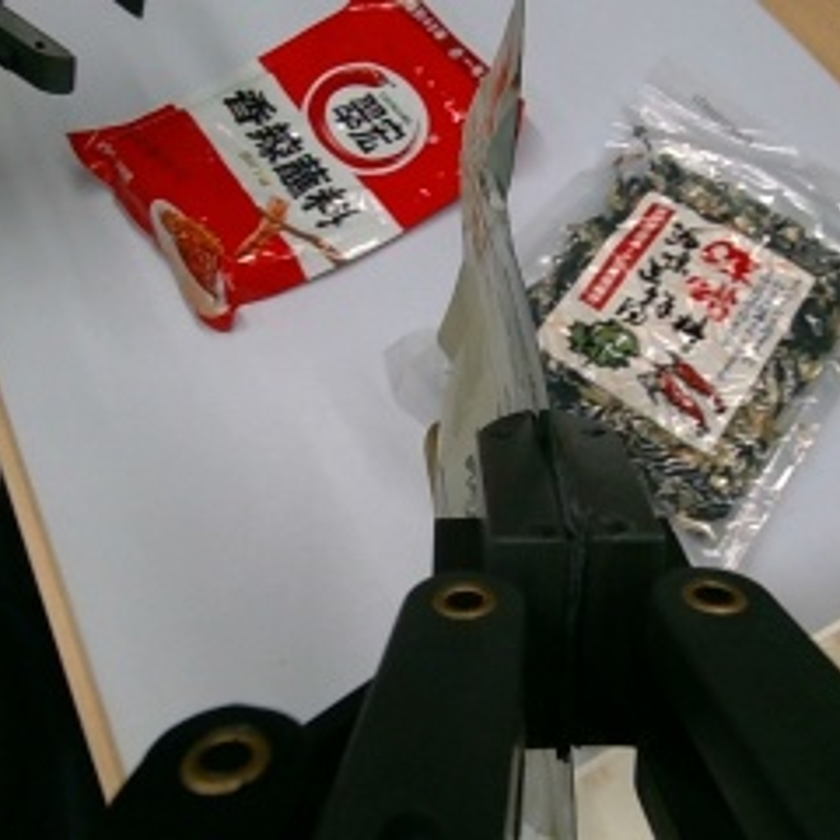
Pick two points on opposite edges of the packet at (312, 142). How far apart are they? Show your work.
Real size: about 20.8 cm
Edge pixels: (149, 231), (473, 56)
Size in the image = sqrt((473 - 149)^2 + (231 - 56)^2) = 368 px
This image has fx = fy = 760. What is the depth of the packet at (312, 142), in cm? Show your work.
Distance from the camera = focal length * real size / size in the image = 760 * 20.8 / 368 = 43.0 cm
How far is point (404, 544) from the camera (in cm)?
34.5
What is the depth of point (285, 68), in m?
0.45
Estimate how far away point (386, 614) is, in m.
0.33
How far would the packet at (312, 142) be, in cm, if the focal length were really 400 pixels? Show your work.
Distance from the camera = focal length * real size / size in the image = 400 * 20.8 / 368 = 22.6 cm
